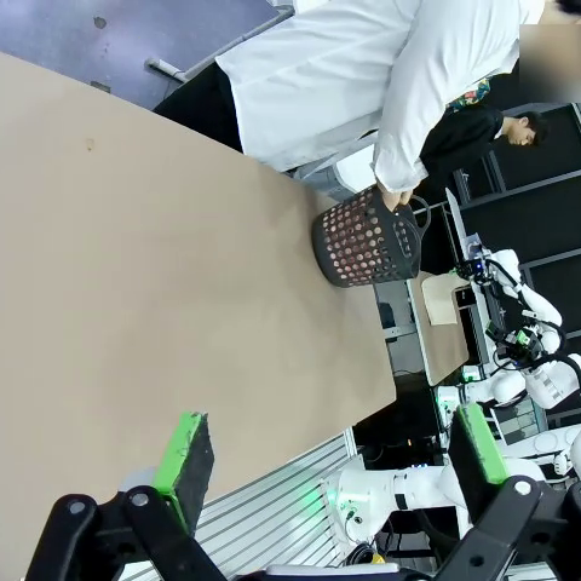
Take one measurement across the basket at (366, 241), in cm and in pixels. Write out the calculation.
Real size ~ 21.4 cm
Edge pixels: (361, 191), (375, 283)
Size in pixels = sqrt((375 - 361)**2 + (283 - 191)**2) = 93 px
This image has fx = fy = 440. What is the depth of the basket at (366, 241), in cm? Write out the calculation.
Depth = focal length * real size / size in pixels = 440 * 21.4 / 93 = 101.2 cm
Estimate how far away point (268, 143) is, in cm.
88.0
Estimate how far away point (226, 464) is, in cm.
59.9
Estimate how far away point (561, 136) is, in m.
4.05
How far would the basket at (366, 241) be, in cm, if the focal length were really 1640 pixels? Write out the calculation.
Depth = focal length * real size / size in pixels = 1640 * 21.4 / 93 = 377.4 cm
